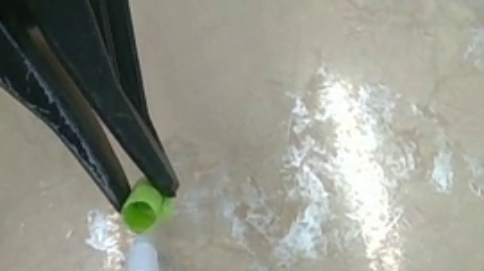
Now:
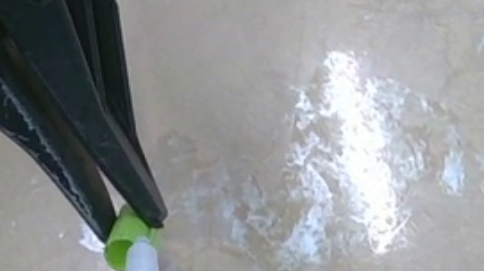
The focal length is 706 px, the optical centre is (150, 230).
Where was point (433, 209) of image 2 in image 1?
[423, 206]
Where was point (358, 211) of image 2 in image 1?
[352, 209]
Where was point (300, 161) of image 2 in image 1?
[297, 162]
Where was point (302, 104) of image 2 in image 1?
[298, 109]
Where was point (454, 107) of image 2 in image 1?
[442, 111]
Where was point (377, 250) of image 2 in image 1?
[371, 245]
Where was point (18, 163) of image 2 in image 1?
[27, 167]
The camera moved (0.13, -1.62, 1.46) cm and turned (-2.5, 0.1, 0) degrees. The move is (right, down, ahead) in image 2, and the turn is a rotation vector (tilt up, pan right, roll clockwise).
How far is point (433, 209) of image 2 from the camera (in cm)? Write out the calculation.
Match in image 1: (423, 206)
Lens distortion: small
With the camera's turn undone = (423, 206) rotated by (2.5, -0.1, 0) degrees = (422, 175)
Disparity in y = 175 − 209 = -34 px
Pixels from centre = 175 − 230 = -55 px
Depth = (focal length × move down − pixels from centre × move ahead) ÷ disparity = (706 × (-1.62) − (-55) × 1.46) ÷ (-34) = (-1143.72 − (-80.3)) ÷ (-34) = -1063.42 ÷ (-34) = 31.3 cm
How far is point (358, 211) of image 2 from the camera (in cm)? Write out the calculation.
Match in image 1: (352, 209)
Lens distortion: small
With the camera's turn undone = (352, 209) rotated by (2.5, -0.1, 0) degrees = (351, 178)
Disparity in y = 178 − 211 = -33 px
Pixels from centre = 178 − 230 = -52 px
Depth = (focal length × move down − pixels from centre × move ahead) ÷ disparity = (706 × (-1.62) − (-52) × 1.46) ÷ (-33) = (-1143.72 − (-75.92)) ÷ (-33) = -1067.8 ÷ (-33) = 32.4 cm
